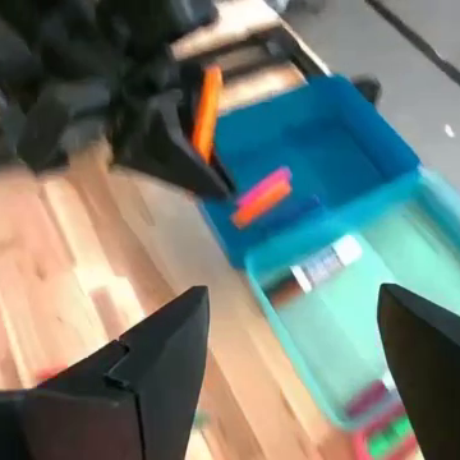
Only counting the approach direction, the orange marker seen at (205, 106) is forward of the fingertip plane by 21 centimeters.
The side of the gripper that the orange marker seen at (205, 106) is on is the left.
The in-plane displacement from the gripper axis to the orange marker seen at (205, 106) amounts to 5 centimeters left and 4 centimeters up.
